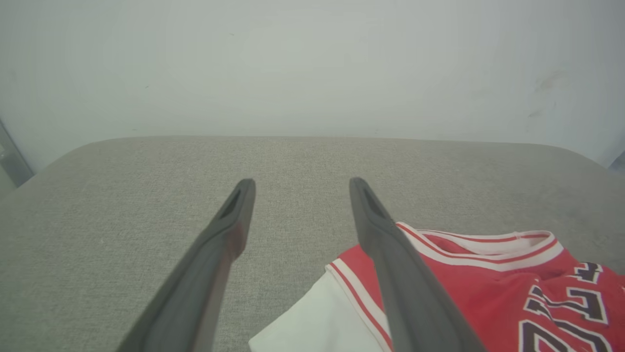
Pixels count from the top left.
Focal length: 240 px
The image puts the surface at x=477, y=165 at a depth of forty-one centimetres.
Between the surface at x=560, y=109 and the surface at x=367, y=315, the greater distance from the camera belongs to the surface at x=560, y=109.
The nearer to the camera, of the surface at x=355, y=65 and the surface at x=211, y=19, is the surface at x=211, y=19.
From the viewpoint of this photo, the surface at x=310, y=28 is fifty-one centimetres away.
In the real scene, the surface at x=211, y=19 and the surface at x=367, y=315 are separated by fifty-seven centimetres, point to point.
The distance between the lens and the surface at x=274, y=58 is fifty-four centimetres.
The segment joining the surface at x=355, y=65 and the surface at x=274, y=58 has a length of nineteen centimetres.
